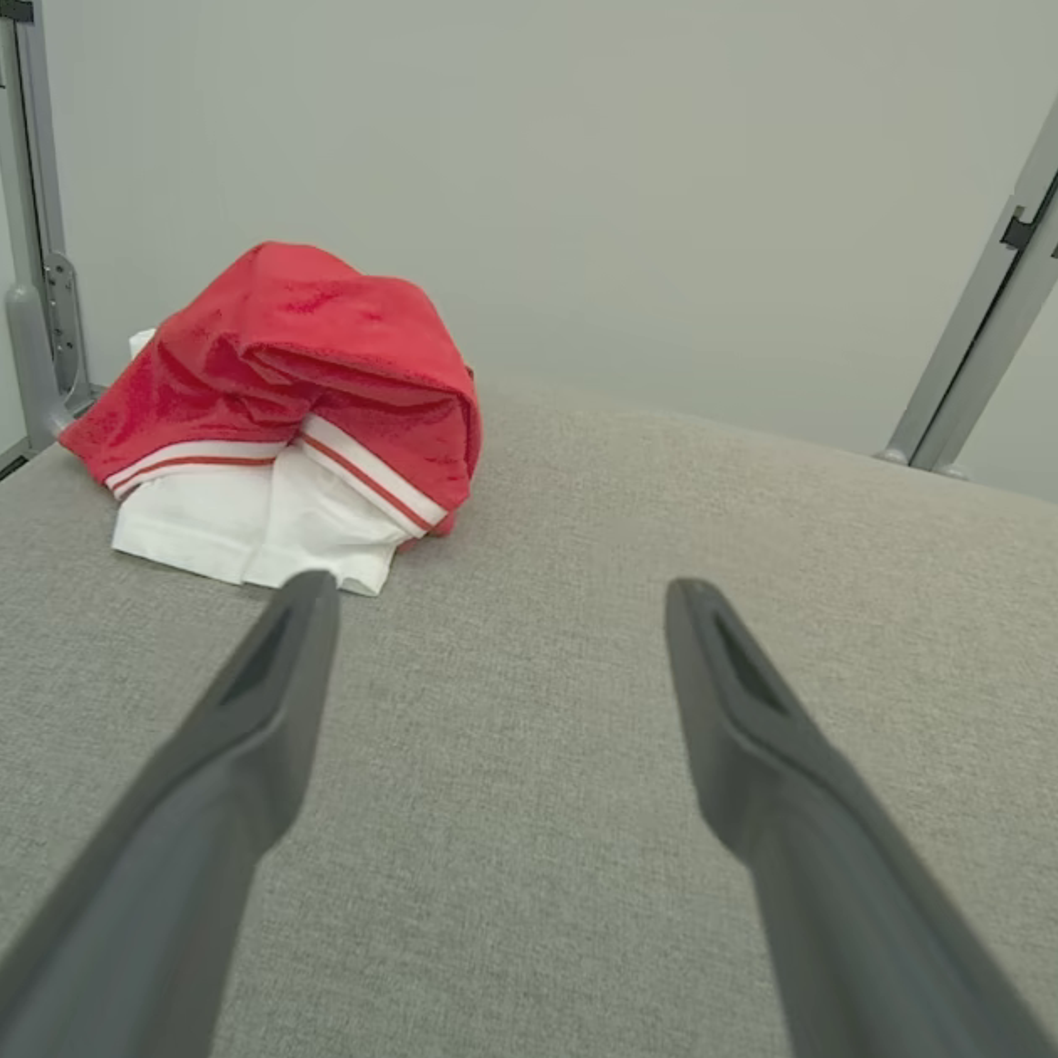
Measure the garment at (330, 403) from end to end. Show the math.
Actual span ≈ 15.8 cm
Endpoints: (155, 558), (435, 312)
Span in the image = √((435 - 155)² + (558 - 312)²) = 373 px
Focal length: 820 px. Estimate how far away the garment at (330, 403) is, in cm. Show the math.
Depth = focal length × actual span / span in the image = 820 × 15.8 / 373 = 34.7 cm
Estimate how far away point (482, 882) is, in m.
0.252
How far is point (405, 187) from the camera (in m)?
0.837
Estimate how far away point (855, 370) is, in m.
0.856
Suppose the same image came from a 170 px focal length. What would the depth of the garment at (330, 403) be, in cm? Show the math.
Depth = focal length × actual span / span in the image = 170 × 15.8 / 373 = 7.2 cm
